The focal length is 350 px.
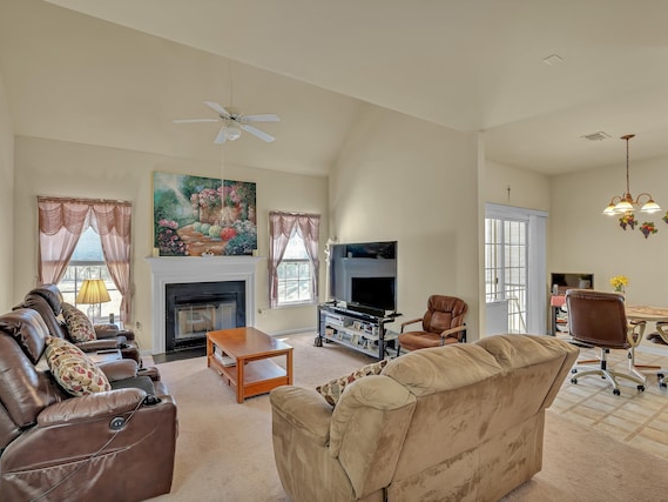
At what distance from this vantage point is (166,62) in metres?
4.20

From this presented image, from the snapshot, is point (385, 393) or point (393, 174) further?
point (393, 174)

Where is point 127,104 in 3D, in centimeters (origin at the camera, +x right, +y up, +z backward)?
(-269, 191, -446)

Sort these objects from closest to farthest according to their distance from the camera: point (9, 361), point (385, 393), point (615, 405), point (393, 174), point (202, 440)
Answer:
point (385, 393) → point (9, 361) → point (202, 440) → point (615, 405) → point (393, 174)

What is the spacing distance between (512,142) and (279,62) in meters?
3.37

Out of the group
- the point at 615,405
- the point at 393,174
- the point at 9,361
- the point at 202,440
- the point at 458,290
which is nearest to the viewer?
the point at 9,361

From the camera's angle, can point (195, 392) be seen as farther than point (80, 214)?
No

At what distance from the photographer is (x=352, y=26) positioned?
2.22 metres

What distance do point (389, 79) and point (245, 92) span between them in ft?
8.57

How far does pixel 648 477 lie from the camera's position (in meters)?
2.37

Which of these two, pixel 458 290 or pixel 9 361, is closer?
pixel 9 361

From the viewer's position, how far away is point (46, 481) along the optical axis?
1821mm

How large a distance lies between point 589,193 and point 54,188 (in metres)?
7.98

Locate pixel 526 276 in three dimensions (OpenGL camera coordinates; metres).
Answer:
(3.27, -0.44, -6.07)

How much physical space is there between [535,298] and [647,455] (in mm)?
3743

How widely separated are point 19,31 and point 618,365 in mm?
7848

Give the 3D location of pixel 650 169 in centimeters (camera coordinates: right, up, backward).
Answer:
(466, 119, -531)

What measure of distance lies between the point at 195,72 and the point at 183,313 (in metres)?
3.41

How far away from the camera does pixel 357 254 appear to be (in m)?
5.36

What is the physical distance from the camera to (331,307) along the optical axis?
5.54 m

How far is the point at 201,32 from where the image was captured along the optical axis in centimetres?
226

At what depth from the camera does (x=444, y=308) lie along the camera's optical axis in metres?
4.44

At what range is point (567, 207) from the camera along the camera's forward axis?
6176mm
